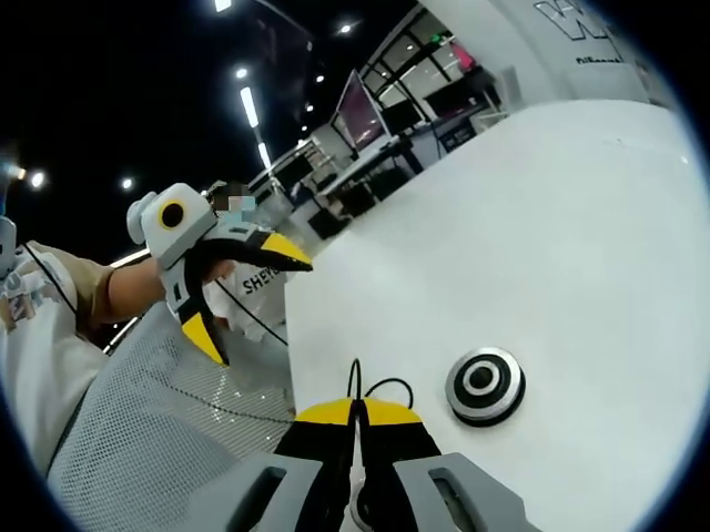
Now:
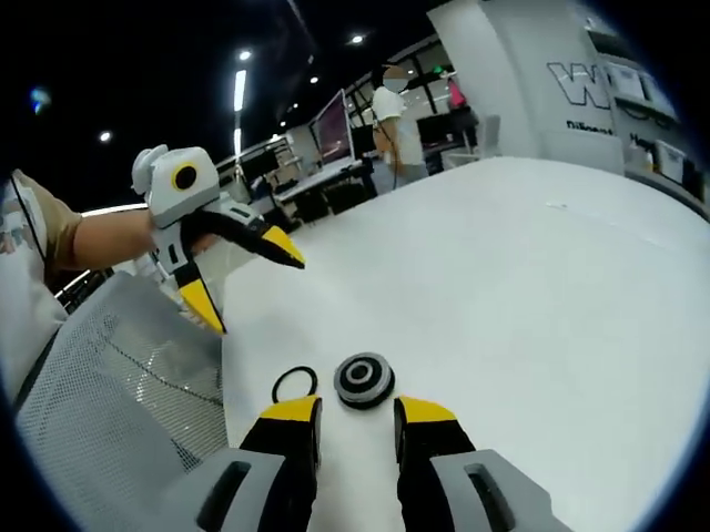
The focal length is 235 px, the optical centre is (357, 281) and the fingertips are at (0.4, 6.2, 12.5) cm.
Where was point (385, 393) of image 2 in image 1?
[515, 402]
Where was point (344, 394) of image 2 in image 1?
[460, 407]
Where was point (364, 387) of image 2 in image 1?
[489, 398]
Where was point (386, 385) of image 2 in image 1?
[517, 391]
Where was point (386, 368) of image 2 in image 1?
[516, 369]
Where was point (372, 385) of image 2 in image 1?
[500, 394]
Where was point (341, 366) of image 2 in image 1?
[453, 371]
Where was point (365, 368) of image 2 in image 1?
[489, 371]
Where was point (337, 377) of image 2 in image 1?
[450, 386]
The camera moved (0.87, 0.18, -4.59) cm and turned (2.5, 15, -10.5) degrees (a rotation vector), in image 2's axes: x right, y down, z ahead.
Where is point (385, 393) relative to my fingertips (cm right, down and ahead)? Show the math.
Match in image 1: (515, 402)
Lens distortion: too large to triangulate
Estimated depth: about 14.5 cm
Right of the camera: about 1.9 cm
Down from the camera: about 7.6 cm
Offset = (right, down, depth) - fingertips = (1.9, 7.6, 14.5) - (0.4, 6.2, 12.5) = (1.5, 1.4, 2.0) cm
Between the fingers? no
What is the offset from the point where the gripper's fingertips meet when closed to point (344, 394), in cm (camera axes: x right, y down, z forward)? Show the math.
Match in image 1: (460, 407)
Lens distortion: too large to triangulate
Estimated depth: about 14.8 cm
Right of the camera: about -0.9 cm
Down from the camera: about 7.7 cm
Offset = (right, down, depth) - fingertips = (-0.9, 7.7, 14.8) - (0.4, 6.2, 12.5) = (-1.3, 1.5, 2.3) cm
Between the fingers? no
